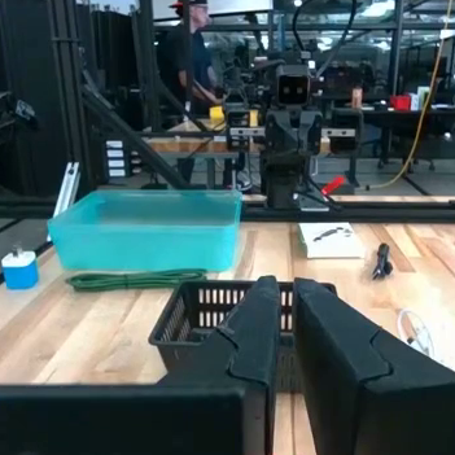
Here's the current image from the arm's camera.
| width of the small blue-and-white charger block | 4cm |
